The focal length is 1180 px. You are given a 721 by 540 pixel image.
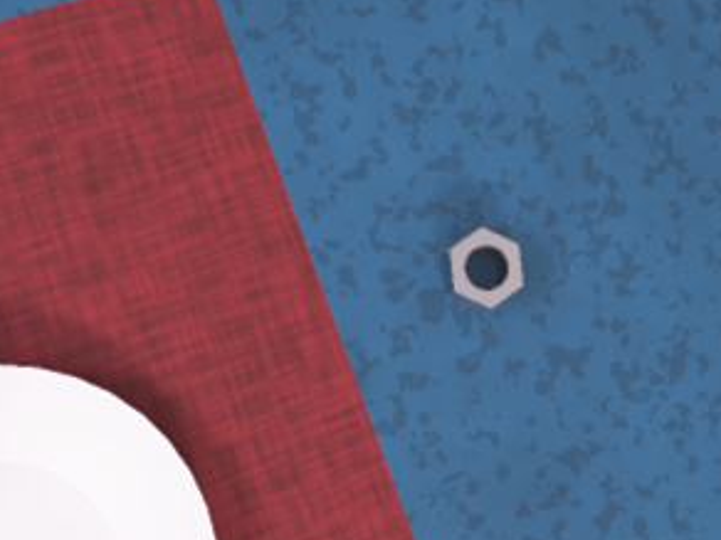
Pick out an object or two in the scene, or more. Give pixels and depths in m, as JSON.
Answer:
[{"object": "nut", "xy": [504, 270], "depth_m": 0.432}]

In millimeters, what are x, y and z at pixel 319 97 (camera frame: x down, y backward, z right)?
(-64, -435, -15)

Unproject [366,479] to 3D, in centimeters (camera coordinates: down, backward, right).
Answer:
(7.5, -42.4, 0.2)

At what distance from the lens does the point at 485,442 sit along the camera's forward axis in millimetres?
434

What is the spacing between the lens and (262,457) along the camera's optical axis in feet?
1.370

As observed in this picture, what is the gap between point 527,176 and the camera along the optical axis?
0.448 m

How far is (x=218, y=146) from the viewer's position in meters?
0.426

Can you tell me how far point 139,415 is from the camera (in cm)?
39.7

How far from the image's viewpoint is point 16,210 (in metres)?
0.410

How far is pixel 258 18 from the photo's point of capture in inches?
17.09

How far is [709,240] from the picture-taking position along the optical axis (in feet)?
1.506
